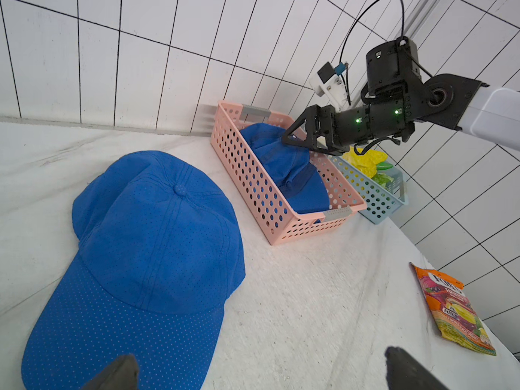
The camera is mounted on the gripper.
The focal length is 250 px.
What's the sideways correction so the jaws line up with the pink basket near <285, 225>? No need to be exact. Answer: 6 cm to the right
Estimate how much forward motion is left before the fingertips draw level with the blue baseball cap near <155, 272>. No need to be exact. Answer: ~12 cm
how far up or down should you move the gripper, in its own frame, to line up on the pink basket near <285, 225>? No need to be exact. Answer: 9 cm down
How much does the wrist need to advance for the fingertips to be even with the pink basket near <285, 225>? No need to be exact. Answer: ~28 cm
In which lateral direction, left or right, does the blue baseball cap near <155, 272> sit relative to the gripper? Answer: Left
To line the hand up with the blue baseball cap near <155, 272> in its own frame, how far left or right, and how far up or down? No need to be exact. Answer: 8 cm to the left, 5 cm down
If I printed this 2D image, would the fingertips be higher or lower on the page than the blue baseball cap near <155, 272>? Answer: Lower
